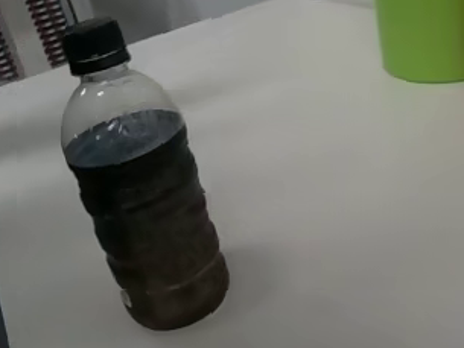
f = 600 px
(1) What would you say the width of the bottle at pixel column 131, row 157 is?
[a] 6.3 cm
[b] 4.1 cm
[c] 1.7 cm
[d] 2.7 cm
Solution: a
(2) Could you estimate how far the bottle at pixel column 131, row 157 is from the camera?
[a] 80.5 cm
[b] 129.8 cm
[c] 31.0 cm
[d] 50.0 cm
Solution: c
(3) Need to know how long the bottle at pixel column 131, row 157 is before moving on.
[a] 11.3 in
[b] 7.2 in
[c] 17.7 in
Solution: b
